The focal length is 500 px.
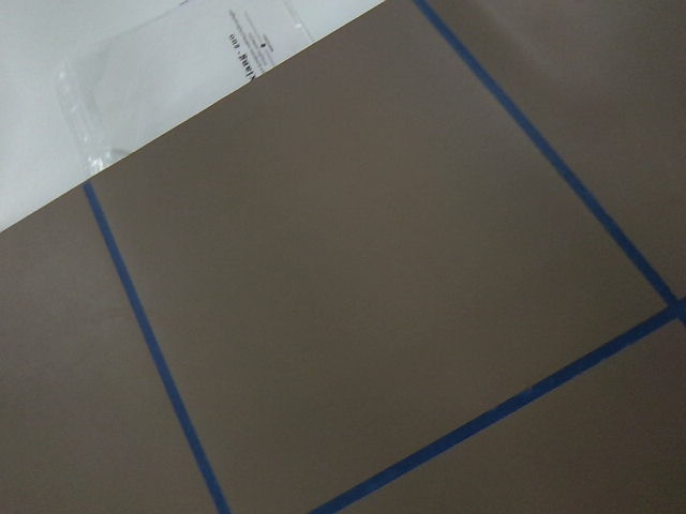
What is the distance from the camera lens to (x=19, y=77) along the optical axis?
576mm

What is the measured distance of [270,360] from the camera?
0.429m

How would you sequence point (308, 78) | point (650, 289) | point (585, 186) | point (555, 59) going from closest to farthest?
1. point (650, 289)
2. point (585, 186)
3. point (555, 59)
4. point (308, 78)

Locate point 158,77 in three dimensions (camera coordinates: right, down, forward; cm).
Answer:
(-19.8, -19.5, 53.2)

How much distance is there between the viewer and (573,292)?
392 millimetres

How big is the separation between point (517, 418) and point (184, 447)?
0.275 meters

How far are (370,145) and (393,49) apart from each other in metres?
0.100

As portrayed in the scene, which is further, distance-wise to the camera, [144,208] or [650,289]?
[144,208]

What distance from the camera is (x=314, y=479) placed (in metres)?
0.397

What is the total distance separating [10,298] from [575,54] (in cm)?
58.4

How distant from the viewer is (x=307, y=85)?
0.486 meters

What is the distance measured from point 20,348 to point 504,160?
0.485 metres

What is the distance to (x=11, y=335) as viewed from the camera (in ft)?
1.594

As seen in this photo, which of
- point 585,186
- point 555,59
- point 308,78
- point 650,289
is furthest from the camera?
point 308,78

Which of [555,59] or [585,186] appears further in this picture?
[555,59]

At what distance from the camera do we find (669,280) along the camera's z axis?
378 mm

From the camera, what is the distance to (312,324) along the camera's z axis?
0.430 meters

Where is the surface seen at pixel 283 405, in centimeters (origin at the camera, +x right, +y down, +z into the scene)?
(-5.0, 12.2, 41.8)

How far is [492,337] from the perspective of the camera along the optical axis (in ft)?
1.302

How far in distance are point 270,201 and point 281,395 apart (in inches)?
6.88

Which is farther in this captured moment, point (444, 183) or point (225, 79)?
point (225, 79)

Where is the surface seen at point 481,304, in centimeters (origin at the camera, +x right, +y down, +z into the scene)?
(11.2, 3.6, 40.5)
